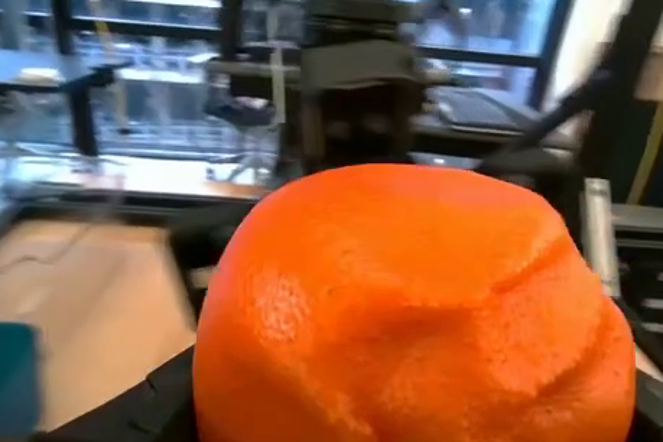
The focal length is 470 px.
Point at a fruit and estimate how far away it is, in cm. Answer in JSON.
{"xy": [223, 415], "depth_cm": 6.6}
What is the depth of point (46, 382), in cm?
37.9
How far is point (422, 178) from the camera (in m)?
0.084
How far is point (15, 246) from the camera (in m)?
0.562
